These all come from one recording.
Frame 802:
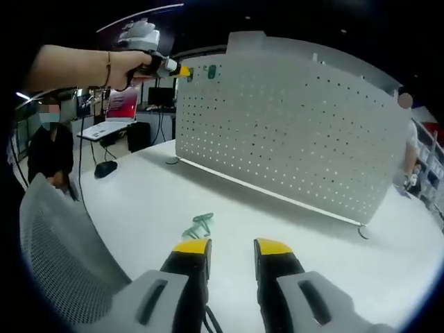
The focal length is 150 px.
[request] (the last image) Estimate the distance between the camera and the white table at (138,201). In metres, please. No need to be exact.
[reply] approx. 0.30 m
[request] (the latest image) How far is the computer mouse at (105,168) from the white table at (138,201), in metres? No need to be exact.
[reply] approx. 0.22 m
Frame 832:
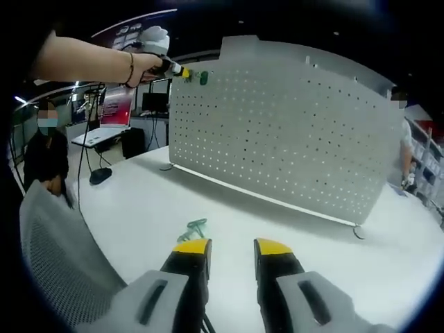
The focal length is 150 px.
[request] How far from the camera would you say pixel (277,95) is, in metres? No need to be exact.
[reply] approx. 0.30 m
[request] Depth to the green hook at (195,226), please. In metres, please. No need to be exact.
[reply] approx. 0.28 m
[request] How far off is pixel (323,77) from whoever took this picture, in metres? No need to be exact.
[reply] approx. 0.24 m
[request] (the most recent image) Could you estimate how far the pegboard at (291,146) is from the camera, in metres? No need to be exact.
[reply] approx. 0.33 m
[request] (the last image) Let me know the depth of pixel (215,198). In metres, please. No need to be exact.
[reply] approx. 0.39 m
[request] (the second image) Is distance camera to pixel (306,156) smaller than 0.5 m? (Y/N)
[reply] Y
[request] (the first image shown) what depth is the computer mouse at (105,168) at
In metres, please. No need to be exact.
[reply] approx. 0.36 m
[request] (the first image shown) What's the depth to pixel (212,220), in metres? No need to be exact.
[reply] approx. 0.30 m
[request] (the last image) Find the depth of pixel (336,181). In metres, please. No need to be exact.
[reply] approx. 0.30 m
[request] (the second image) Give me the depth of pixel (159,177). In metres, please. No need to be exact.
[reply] approx. 0.45 m
